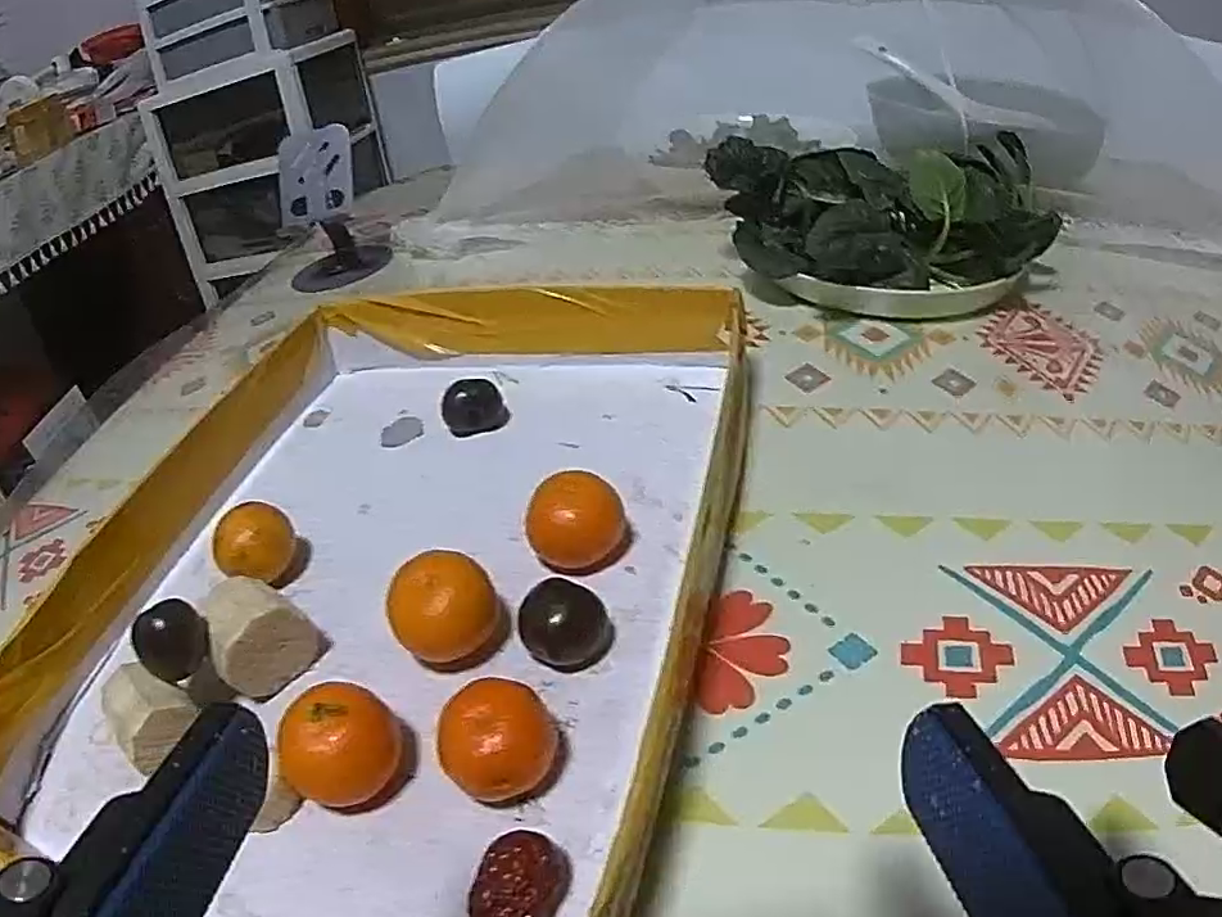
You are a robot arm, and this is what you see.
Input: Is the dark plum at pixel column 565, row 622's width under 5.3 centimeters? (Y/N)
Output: Y.
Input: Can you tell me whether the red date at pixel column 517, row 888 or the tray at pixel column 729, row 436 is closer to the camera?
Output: The red date.
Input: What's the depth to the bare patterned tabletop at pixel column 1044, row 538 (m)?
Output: 0.257 meters.
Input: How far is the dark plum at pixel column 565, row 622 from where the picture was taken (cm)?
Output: 23.5 centimeters.
